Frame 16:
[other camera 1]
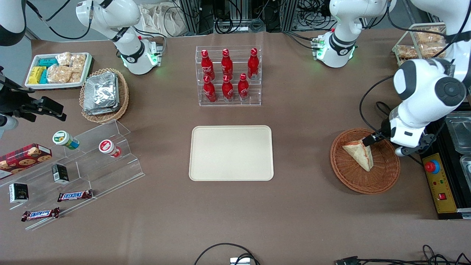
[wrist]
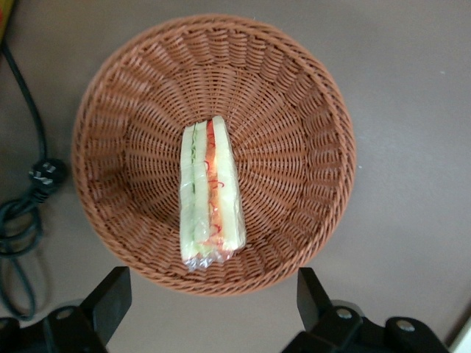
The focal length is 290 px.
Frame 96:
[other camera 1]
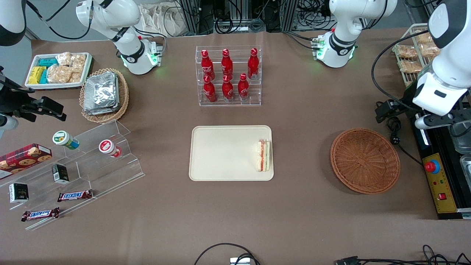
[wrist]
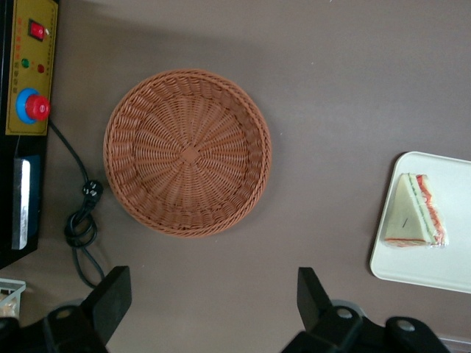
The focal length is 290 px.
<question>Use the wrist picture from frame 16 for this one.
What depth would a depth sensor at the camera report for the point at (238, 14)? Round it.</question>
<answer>Approx. 0.32 metres</answer>
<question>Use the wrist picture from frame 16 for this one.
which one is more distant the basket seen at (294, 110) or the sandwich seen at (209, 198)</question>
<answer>The basket</answer>
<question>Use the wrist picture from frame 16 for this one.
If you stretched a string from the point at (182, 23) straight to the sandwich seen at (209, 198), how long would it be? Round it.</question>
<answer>Approx. 0.18 metres</answer>
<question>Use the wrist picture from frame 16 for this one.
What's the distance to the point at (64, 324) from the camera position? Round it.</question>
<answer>Approx. 0.10 metres</answer>
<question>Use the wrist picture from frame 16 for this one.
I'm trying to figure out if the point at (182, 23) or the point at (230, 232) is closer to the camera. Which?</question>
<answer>The point at (230, 232)</answer>
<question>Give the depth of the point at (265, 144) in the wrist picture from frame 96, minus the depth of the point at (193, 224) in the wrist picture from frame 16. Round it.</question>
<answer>0.25 metres</answer>
